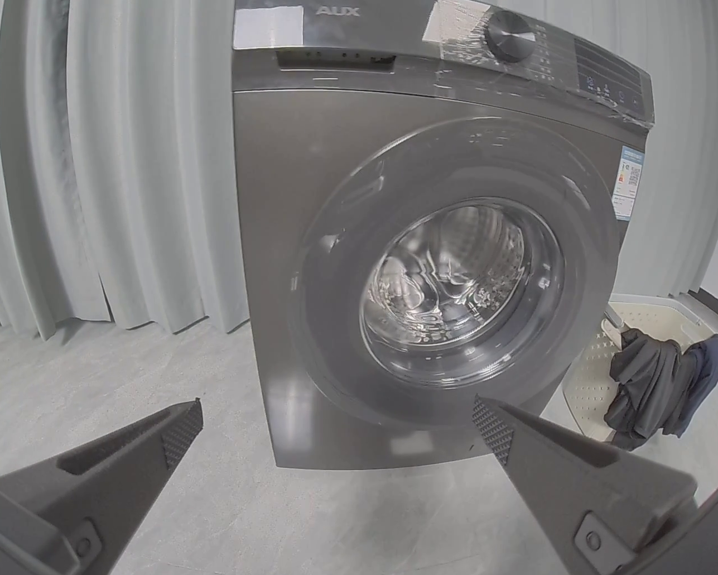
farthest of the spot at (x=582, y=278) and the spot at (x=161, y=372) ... The spot at (x=161, y=372)
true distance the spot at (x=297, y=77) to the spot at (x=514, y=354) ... 48.4 cm
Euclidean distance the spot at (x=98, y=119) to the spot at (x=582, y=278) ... 121.5 cm
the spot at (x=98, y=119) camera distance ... 57.3 cm
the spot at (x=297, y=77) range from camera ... 23.7 cm
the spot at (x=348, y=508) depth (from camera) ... 52.9 cm
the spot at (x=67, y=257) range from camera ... 71.3 cm
